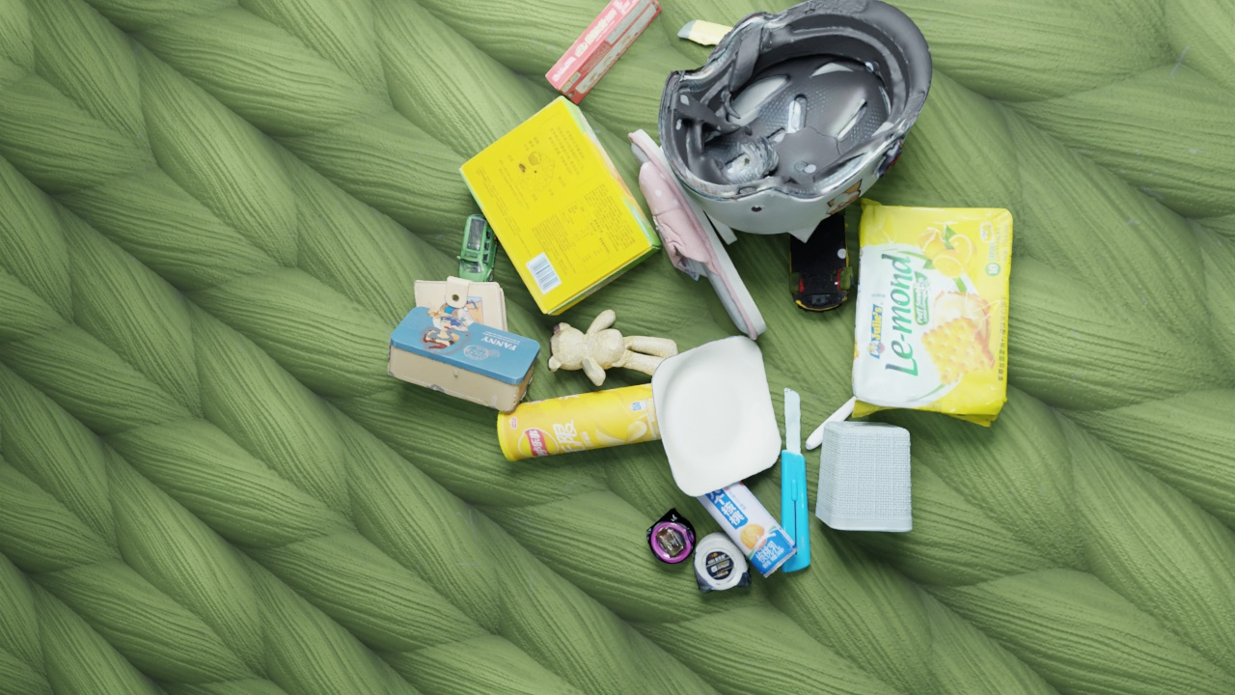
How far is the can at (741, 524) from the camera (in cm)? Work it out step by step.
Opposite edges: (716, 489), (782, 565)
Real size ≈ 11.7 cm
Size in pixels = sqrt((782 - 716)^2 + (565 - 489)^2) = 101 px
Focal length ≈ 890 px
Distance = focal length * real size / size in pixels = 890 * 11.7 / 101 = 103.1 cm
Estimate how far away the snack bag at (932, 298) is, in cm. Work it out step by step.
Opposite edges: (932, 207), (932, 412)
Real size ≈ 22.3 cm
Size in pixels = 412 - 207 = 205 px
Distance = focal length * real size / size in pixels = 890 * 22.3 / 205 = 96.8 cm
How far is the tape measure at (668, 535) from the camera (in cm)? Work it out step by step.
Opposite edges: (653, 555), (690, 523)
Real size ≈ 5.9 cm
Size in pixels = sqrt((690 - 653)^2 + (555 - 523)^2) = 49 px
Distance = focal length * real size / size in pixels = 890 * 5.9 / 49 = 107.2 cm
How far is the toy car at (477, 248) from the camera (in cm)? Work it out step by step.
Opposite edges: (482, 214), (474, 281)
Real size ≈ 8.4 cm
Size in pixels = sqrt((482 - 474)^2 + (281 - 214)^2) = 67 px
Distance = focal length * real size / size in pixels = 890 * 8.4 / 67 = 111.6 cm
